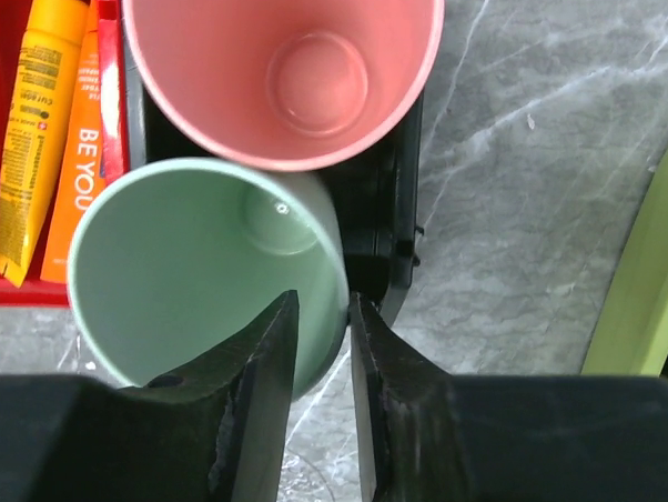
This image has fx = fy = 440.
estimated depth of pixel 201,285: 19 cm
3D distance between pixel 266,254 and pixel 112,69: 11 cm
closer to camera (pixel 112,69 vs pixel 634,100): pixel 112,69
